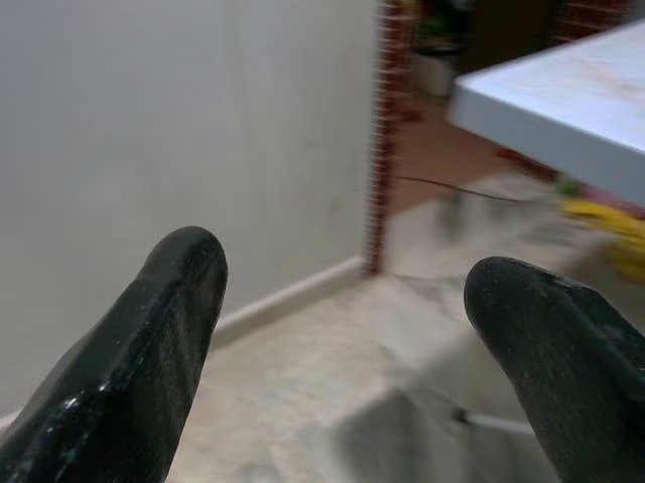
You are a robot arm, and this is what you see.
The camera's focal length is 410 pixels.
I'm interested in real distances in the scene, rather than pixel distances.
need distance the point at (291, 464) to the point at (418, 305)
It's about 50.8 centimetres.
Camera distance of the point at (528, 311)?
Maybe 8.0 centimetres.
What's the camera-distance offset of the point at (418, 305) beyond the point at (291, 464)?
Estimated 28.6 centimetres.
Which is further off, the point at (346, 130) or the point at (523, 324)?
The point at (346, 130) is further.
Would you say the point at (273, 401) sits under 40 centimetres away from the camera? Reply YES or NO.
NO
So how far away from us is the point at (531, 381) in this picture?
Roughly 7.9 centimetres.
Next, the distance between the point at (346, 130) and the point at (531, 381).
About 84.7 centimetres.
